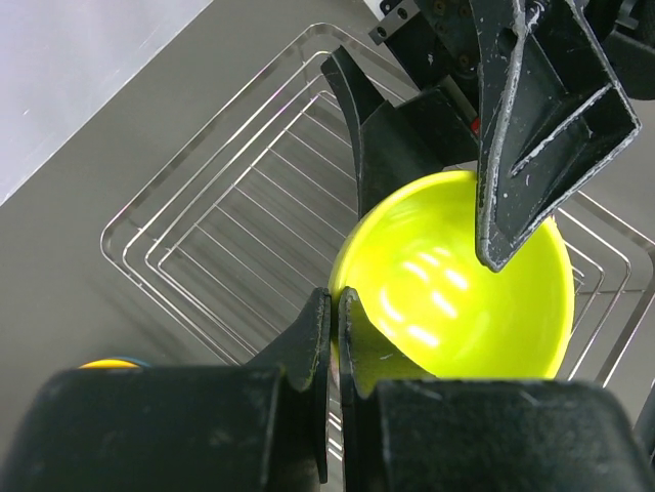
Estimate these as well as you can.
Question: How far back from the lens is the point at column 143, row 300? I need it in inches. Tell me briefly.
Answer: It's 16.8 inches away.

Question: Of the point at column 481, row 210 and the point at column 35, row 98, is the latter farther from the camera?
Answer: yes

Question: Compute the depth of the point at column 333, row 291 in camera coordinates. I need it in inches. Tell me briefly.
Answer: Estimated at 5.6 inches.

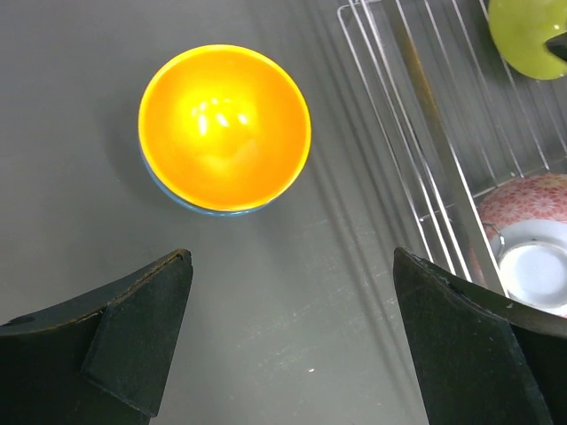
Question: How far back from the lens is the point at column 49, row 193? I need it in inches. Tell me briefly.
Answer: It's 10.1 inches away.

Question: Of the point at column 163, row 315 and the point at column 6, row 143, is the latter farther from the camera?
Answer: yes

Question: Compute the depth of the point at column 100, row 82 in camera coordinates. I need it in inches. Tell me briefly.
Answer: Estimated at 10.6 inches.

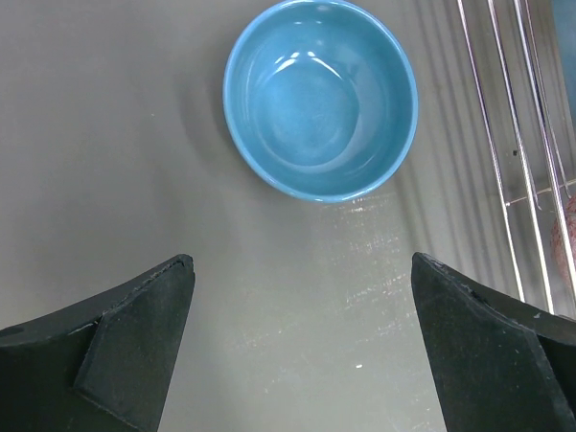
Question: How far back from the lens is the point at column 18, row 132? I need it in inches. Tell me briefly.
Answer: It's 8.4 inches away.

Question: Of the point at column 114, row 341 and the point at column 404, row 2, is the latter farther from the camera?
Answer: yes

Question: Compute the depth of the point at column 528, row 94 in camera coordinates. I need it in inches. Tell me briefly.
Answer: Estimated at 11.5 inches.

